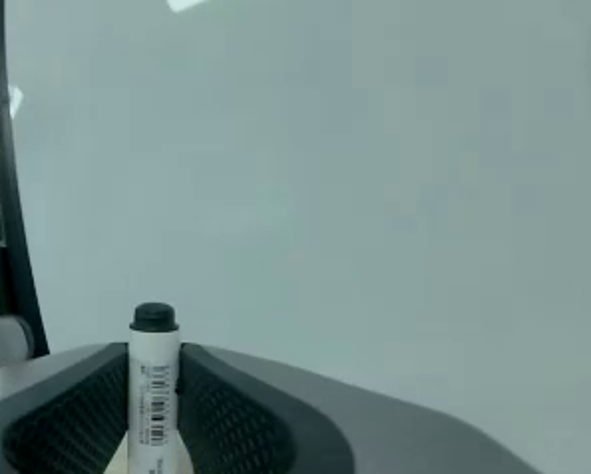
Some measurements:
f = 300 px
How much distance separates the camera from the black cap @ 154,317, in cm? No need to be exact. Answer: About 9 cm.
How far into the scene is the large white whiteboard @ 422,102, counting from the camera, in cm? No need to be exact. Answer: About 17 cm.
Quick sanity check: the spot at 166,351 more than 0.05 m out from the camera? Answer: Yes.
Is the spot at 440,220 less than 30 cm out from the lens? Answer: Yes.
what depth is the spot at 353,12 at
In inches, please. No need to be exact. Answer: About 6 in.
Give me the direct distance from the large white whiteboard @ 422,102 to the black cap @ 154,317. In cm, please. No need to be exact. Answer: About 17 cm.
